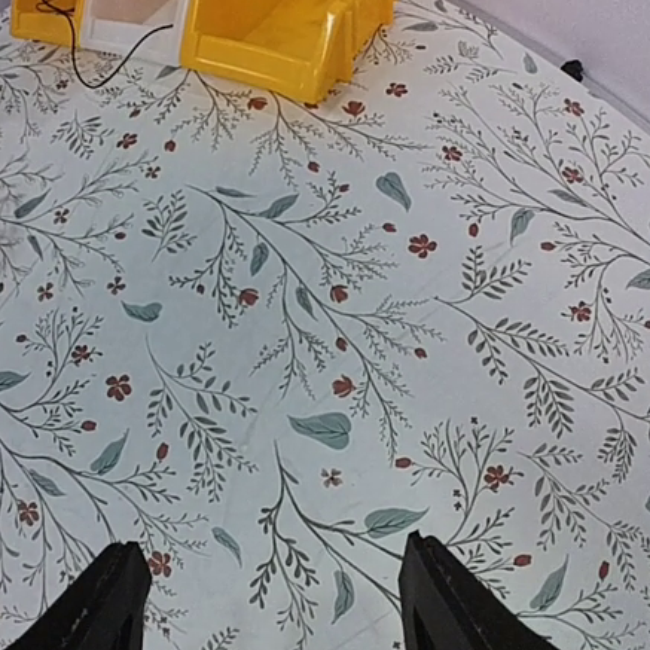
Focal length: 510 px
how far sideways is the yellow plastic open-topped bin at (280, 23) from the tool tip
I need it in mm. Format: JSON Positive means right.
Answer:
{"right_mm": 15}
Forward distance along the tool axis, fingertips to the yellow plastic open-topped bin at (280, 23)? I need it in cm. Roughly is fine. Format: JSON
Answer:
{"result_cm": 41}
